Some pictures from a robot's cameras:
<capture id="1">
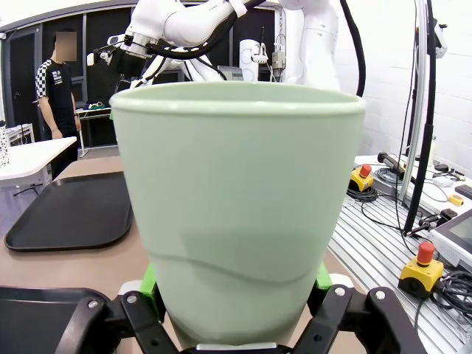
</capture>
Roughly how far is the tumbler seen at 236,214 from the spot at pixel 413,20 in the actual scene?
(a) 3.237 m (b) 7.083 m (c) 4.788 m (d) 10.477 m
(a)
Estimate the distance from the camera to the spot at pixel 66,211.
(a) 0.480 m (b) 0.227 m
(a)
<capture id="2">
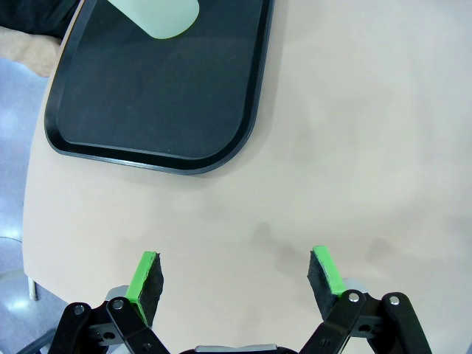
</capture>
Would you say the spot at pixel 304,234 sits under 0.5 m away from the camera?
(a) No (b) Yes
(b)
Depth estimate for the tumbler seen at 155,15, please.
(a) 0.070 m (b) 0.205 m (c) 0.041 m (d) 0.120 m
(b)
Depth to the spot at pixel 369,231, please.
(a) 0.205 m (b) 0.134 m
(a)
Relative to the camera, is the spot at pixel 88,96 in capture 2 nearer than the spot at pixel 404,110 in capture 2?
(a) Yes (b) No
(b)
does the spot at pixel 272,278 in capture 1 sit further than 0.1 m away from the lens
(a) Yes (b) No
(b)
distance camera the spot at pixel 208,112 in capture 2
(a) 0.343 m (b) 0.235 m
(b)
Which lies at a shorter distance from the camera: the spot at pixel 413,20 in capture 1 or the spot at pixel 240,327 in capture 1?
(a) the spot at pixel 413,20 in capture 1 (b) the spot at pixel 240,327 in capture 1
(b)
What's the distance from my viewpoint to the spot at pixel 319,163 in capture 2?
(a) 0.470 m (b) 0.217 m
(b)
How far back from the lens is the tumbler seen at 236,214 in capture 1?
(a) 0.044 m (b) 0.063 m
(b)
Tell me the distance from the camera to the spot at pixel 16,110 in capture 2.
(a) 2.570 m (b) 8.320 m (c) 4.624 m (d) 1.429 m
(d)
